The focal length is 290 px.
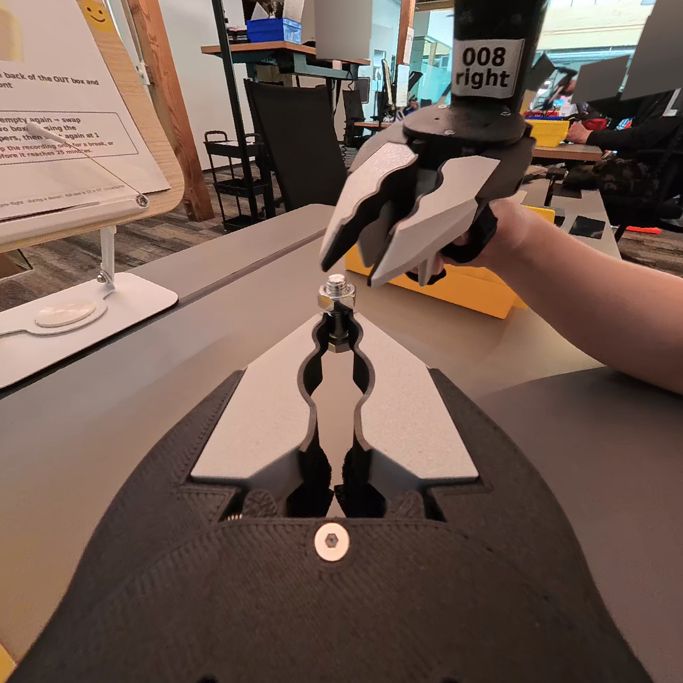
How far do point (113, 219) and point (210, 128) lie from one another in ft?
17.779

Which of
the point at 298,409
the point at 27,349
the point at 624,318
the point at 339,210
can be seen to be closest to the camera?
the point at 298,409

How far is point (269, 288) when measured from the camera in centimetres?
45.8

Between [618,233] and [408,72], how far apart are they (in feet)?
8.624

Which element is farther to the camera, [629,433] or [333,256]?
[629,433]

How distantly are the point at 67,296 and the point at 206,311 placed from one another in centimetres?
20.6

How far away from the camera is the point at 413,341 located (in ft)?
1.182

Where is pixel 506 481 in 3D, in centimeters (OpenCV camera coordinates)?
(3.6, 3.0, 6.3)

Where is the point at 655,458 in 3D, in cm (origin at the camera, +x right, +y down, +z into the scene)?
(26.6, 9.9, 24.6)

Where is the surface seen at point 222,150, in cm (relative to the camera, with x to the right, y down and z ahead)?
(-85.9, -138.0, 208.9)

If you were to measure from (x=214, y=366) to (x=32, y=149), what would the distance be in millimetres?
252

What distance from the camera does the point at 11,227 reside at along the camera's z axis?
0.792ft

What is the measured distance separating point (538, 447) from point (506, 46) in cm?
28.1

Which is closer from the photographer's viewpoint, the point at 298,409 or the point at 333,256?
the point at 298,409

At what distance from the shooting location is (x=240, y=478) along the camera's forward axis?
0.211 feet

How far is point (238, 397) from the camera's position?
0.279ft

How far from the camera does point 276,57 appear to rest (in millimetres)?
1956

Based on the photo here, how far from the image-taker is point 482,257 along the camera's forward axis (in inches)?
10.18

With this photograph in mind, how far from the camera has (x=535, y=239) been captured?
0.248 meters

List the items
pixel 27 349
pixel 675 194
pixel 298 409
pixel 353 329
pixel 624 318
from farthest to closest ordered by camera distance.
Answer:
pixel 675 194 → pixel 27 349 → pixel 624 318 → pixel 353 329 → pixel 298 409

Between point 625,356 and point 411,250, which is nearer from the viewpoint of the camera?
point 411,250

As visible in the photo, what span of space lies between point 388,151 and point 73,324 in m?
0.413

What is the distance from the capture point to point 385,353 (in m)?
0.103
